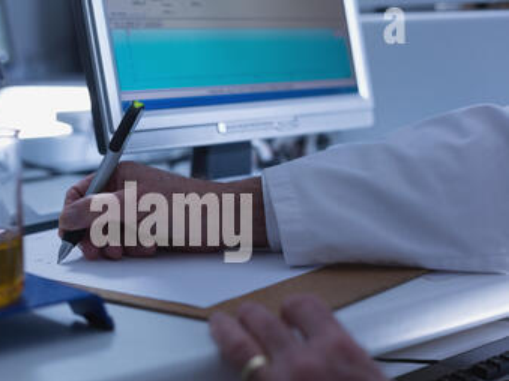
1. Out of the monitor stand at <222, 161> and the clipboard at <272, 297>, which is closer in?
the clipboard
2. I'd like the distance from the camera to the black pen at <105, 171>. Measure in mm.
956 millimeters
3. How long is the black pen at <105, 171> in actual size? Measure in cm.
14.9 centimeters
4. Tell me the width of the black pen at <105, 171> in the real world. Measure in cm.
1.2 centimeters
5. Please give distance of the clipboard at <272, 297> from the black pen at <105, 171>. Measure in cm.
21.7 centimeters
